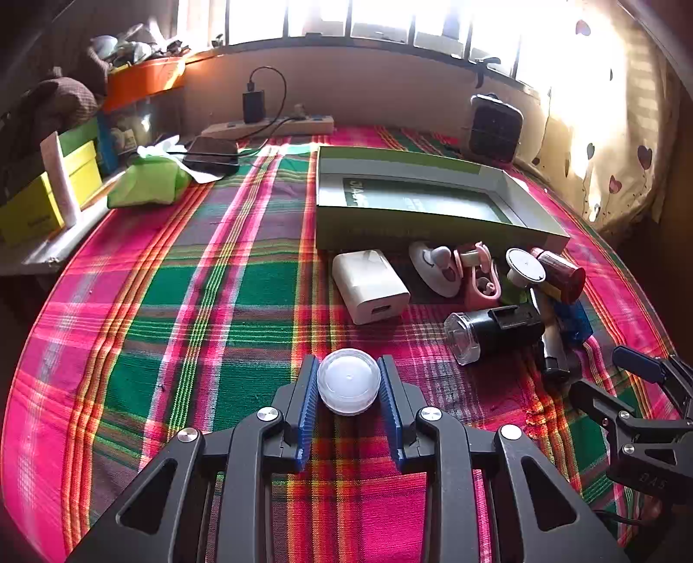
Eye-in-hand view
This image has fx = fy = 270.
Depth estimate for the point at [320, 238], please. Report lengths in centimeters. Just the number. 18.3
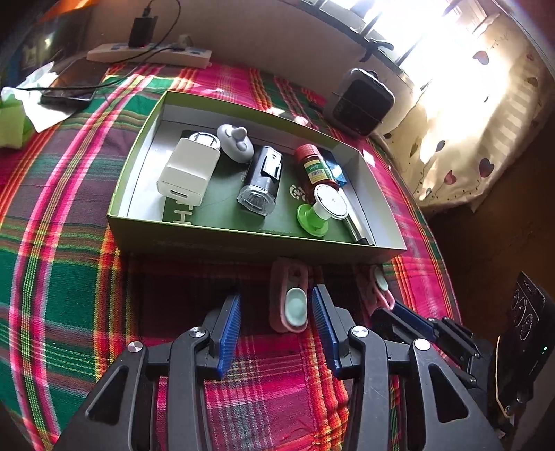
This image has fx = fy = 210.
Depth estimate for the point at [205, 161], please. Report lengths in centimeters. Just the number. 13.4
